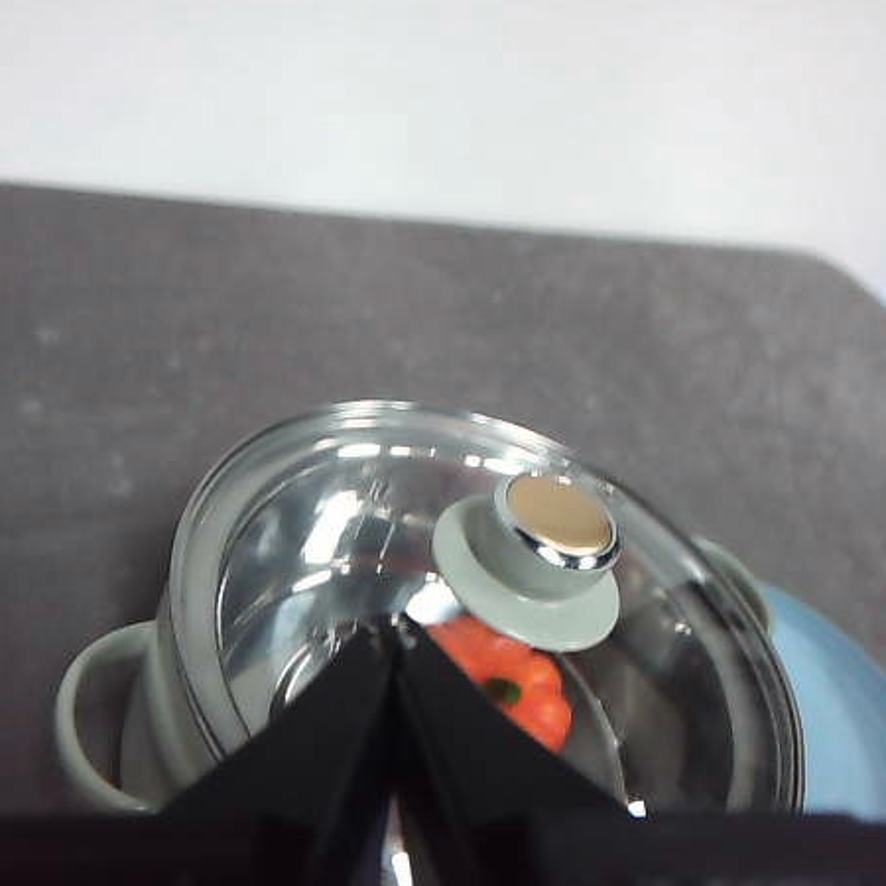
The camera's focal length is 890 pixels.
Input: When the lid at (396,540) is moved to the orange-red pumpkin at (518,682), is the motion up or down in the image?
Output: down
Input: Looking at the image, is the orange-red pumpkin at (518,682) to the left or to the right of the gripper's fingertips?
Output: right
Input: Would a 500 millimetres forward shift leave the gripper's fingertips beyond the lid at (396,540)? (Y/N)
Output: Y
